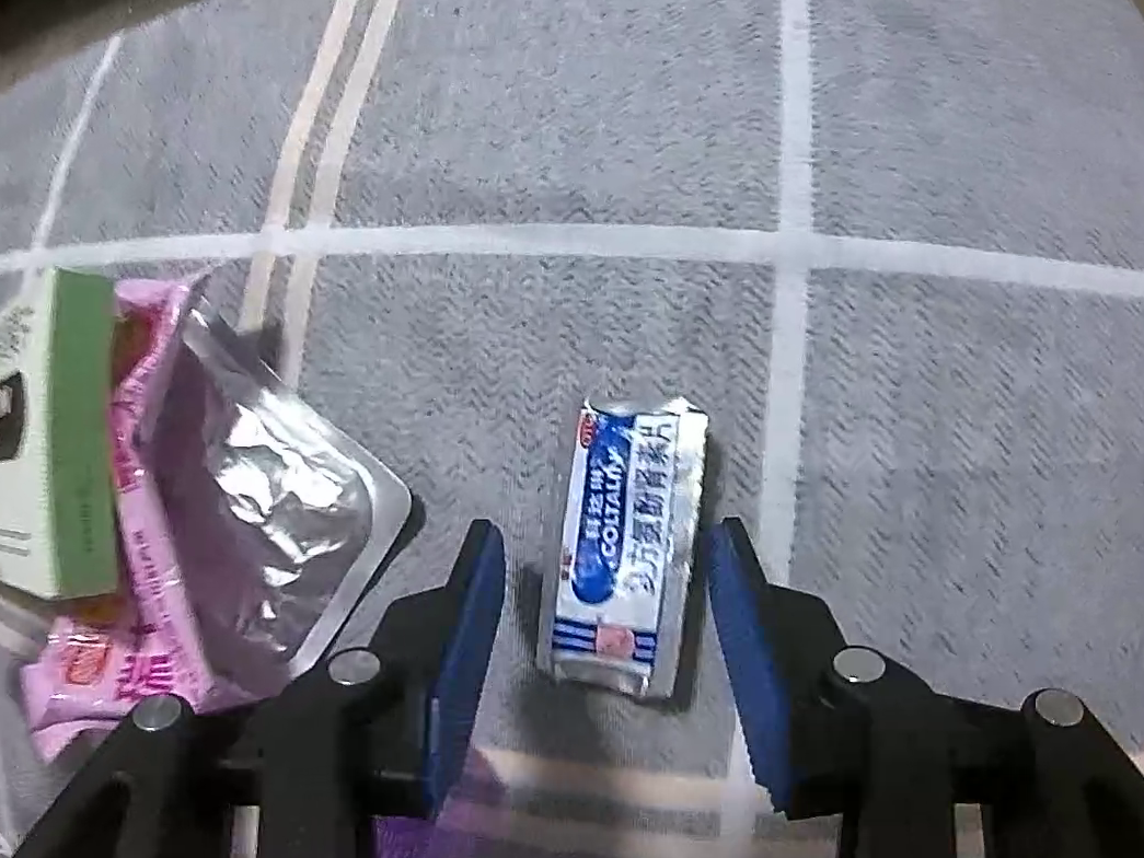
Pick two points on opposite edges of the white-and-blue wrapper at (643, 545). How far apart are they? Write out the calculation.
Actual span ~ 2.6 cm
Opposite edges: (562, 531), (693, 554)
Span in the image = sqrt((693 - 562)**2 + (554 - 531)**2) = 133 px
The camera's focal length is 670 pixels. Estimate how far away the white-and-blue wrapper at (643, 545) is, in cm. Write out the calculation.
Distance from the camera = focal length * actual span / span in the image = 670 * 2.6 / 133 = 13.1 cm
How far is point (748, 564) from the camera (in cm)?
10.6
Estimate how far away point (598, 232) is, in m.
0.147
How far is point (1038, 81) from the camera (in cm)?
13.9
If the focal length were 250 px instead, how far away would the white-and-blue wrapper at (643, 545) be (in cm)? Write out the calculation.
Distance from the camera = focal length * actual span / span in the image = 250 * 2.6 / 133 = 4.9 cm
